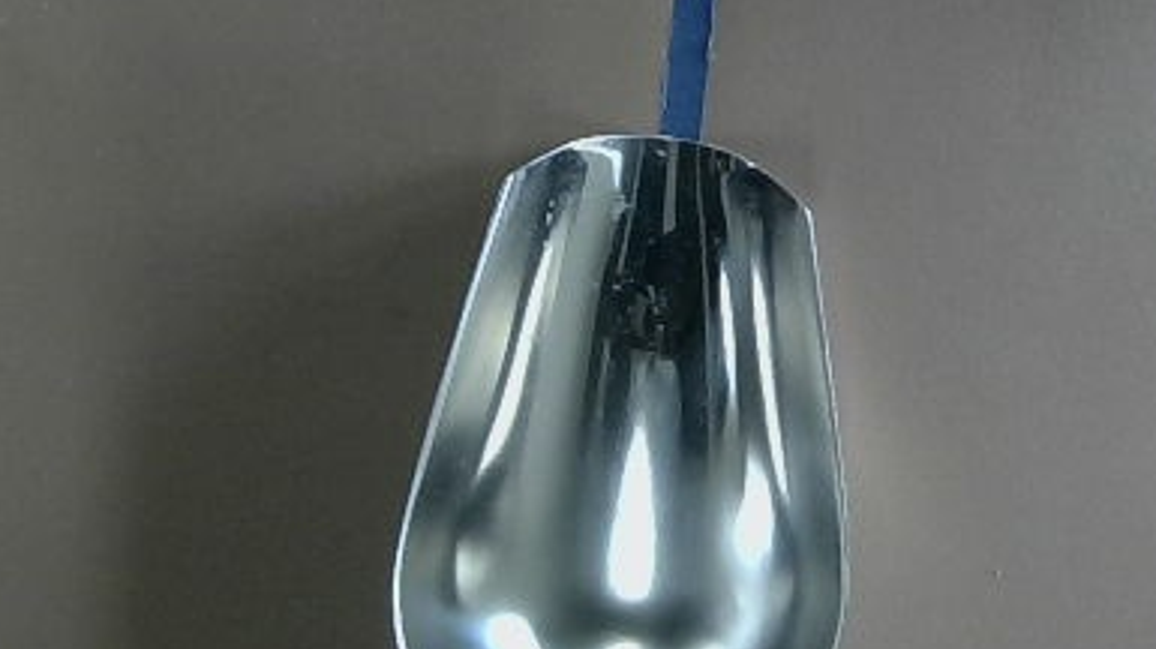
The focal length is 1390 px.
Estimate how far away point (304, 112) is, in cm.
33.2
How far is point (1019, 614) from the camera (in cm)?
34.3
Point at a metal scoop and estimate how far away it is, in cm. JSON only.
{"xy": [623, 557], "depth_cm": 31.1}
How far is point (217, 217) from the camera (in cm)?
33.4
